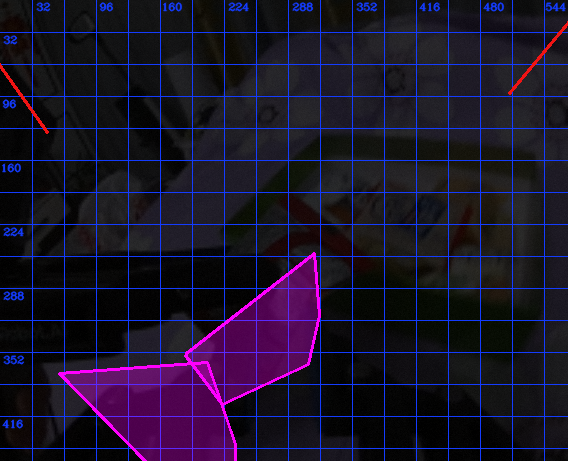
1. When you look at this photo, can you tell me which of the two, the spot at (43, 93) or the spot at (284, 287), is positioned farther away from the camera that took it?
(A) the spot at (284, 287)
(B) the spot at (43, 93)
B
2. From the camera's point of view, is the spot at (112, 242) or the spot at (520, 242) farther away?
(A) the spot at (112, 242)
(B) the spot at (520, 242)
A
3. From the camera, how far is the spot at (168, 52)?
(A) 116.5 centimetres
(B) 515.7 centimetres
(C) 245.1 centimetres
A
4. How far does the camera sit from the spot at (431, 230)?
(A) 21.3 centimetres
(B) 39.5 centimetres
A
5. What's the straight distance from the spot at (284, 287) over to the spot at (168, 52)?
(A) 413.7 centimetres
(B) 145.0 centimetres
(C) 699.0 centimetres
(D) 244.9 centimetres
B
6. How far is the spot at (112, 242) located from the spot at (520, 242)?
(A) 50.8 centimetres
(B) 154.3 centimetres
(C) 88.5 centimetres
C
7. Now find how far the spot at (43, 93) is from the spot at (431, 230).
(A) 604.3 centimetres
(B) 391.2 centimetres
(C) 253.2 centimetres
C
